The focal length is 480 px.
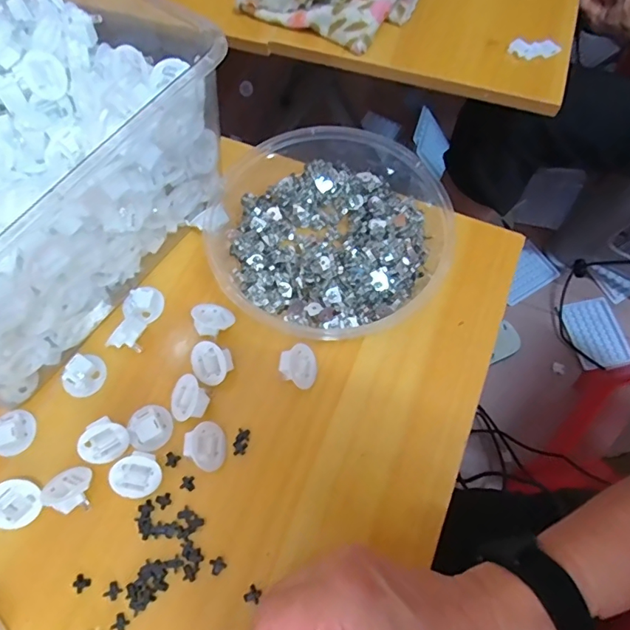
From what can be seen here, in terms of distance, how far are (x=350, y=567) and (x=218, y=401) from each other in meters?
0.16

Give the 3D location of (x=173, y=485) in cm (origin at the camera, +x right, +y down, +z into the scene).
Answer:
(-9.8, 11.8, 33.0)

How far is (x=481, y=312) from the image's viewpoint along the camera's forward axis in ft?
1.26

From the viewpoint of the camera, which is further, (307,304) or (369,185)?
(369,185)

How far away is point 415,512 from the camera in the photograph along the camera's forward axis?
32.1cm

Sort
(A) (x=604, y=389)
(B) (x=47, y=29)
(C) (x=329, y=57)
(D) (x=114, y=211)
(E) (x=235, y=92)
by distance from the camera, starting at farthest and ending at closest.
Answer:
(E) (x=235, y=92) → (A) (x=604, y=389) → (C) (x=329, y=57) → (B) (x=47, y=29) → (D) (x=114, y=211)

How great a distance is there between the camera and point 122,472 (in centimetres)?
31.9

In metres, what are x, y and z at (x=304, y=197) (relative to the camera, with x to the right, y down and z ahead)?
(-0.009, -0.102, 0.413)

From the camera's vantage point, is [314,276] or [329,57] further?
[329,57]

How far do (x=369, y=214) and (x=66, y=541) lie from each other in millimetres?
327

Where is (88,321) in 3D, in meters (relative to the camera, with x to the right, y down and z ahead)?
(-0.175, 0.005, 0.369)

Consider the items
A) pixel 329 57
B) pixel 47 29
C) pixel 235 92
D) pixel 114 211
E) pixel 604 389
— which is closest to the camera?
pixel 114 211

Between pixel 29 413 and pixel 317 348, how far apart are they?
218 millimetres

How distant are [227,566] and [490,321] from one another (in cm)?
26.4

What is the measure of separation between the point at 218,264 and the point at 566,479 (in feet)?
1.77

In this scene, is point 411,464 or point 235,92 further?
point 235,92

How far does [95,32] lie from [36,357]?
248 millimetres

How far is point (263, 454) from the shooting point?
34.0 cm

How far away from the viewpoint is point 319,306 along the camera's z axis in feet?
1.19

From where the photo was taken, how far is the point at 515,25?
48.5 cm

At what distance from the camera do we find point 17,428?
0.34 metres

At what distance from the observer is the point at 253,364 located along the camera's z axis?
0.36 meters

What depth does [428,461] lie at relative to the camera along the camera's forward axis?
1.102 ft
